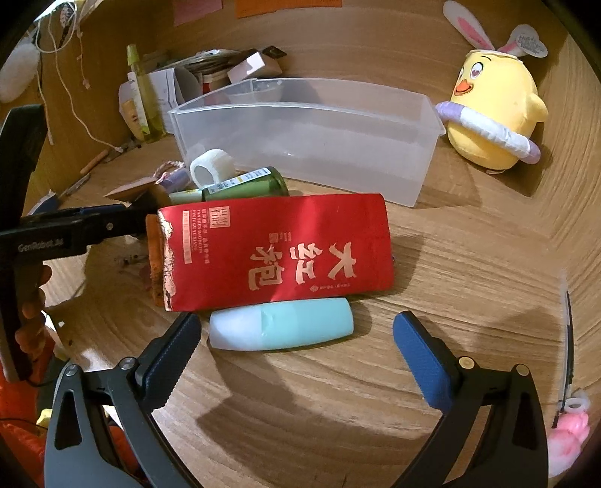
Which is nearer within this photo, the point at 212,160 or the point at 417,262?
the point at 417,262

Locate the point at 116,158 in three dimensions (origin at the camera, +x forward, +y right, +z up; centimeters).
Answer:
(34.4, -37.1, 18.7)

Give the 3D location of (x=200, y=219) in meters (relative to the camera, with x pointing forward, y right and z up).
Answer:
(0.106, -0.047, 0.015)

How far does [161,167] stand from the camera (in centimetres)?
25.5

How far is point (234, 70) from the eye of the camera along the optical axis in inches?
11.98

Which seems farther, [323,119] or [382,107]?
[382,107]

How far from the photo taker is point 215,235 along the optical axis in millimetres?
106

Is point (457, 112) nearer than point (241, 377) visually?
No

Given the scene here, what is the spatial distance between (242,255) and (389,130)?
12.5 cm

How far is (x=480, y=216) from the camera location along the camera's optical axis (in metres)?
0.168

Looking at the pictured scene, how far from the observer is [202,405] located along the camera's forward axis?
0.090 meters

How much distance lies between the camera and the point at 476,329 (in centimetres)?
10.3

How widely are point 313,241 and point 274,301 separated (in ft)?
0.115

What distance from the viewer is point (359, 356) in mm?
105

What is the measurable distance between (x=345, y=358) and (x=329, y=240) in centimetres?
6.0

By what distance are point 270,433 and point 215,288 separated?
7.5cm

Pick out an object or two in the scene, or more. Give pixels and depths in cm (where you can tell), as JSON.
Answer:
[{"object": "red foil packet", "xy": [278, 255], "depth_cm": 11.2}, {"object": "yellow plush chick", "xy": [492, 109]}, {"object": "pink trinket", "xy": [567, 428]}, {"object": "teal tube", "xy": [282, 330], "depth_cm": 10.4}]

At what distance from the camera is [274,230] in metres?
0.112
